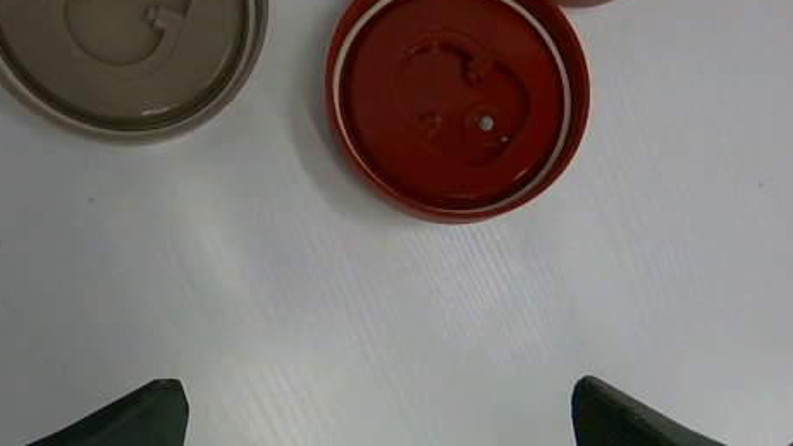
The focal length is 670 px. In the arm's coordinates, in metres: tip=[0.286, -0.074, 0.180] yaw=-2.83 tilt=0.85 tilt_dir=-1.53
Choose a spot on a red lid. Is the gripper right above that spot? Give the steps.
Red lid: at (458, 88)
Spot straight below the gripper: (273, 331)
Error right in the picture ≈ 0.083 m
Error up in the picture ≈ 0.110 m
Picture right, in the arm's axes = (cos(yaw), sin(yaw)) = (cos(-2.83), sin(-2.83)) = (-0.952, -0.307)
Picture up, in the arm's axes = (-sin(yaw), cos(yaw)) = (0.307, -0.952)
Move = error right × picture right + error up × picture up = 0.083 × (-0.952, -0.307) + 0.110 × (0.307, -0.952) = (-0.045, -0.130) m
Target = tip + move = (0.286, -0.074) + (-0.045, -0.130) = (0.241, -0.204) m
Distance to move = √((-0.045)² + (-0.130)²) = 0.138 m
Lined up (within 0.02 m)? 0.138 ≥ 0.02, so no
